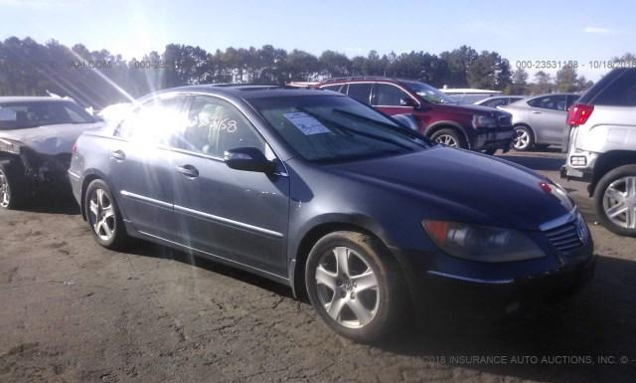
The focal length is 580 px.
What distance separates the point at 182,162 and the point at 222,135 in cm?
39

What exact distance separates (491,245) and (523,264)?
19cm

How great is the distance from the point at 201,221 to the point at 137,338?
1.01m

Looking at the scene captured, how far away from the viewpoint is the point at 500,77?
36.2 meters

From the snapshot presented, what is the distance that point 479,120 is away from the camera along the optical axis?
10312mm

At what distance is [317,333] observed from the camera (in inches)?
144

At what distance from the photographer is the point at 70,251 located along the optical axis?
5562mm

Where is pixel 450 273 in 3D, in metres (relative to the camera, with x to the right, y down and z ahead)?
(0.70, 0.43, 3.08)

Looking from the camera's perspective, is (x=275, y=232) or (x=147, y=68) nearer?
(x=275, y=232)

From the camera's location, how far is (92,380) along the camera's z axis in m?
3.14

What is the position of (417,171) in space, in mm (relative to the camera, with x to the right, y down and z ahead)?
(637, -127, 3715)

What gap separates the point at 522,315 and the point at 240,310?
1863mm

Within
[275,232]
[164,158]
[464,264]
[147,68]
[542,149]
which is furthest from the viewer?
[147,68]

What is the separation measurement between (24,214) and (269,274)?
187 inches

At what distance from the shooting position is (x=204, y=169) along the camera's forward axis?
4.25 meters

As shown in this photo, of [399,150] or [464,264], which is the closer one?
[464,264]

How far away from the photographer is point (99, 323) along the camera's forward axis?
12.6 ft

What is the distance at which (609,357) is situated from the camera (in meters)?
3.25

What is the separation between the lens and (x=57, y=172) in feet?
23.9

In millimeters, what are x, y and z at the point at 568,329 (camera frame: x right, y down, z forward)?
(1549, 853, 3594)

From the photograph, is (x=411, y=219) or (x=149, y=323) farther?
(x=149, y=323)

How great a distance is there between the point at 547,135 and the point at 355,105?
375 inches

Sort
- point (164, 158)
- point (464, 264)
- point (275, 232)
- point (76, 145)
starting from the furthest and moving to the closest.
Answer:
point (76, 145) → point (164, 158) → point (275, 232) → point (464, 264)
